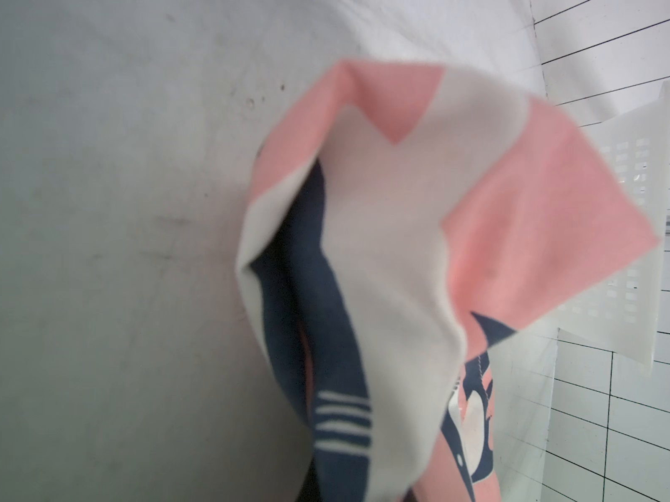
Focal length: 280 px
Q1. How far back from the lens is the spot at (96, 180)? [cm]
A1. 8.0 centimetres

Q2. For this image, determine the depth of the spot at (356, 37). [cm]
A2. 12.5 centimetres

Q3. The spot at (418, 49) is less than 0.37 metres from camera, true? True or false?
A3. true

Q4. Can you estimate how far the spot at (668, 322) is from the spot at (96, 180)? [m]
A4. 0.816 metres

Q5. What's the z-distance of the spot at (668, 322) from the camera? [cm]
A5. 50.1 centimetres

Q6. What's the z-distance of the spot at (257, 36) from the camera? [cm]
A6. 10.2 centimetres

